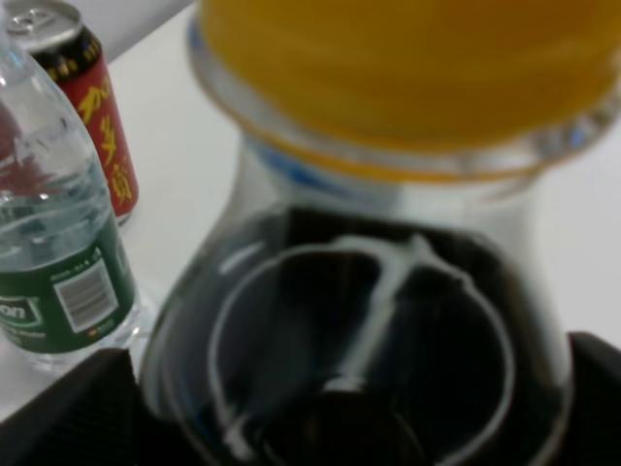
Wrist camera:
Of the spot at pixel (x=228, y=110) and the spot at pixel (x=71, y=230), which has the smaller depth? spot at pixel (x=71, y=230)
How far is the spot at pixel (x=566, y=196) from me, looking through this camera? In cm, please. 34.2
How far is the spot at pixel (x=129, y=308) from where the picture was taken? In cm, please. 22.8
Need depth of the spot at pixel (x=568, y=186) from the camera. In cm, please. 34.9
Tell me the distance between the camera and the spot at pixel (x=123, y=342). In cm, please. 23.6
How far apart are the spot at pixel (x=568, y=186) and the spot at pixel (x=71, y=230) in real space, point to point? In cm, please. 27.9
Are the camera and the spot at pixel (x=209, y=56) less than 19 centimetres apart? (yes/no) No
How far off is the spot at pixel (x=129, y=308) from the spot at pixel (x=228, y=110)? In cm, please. 20.6
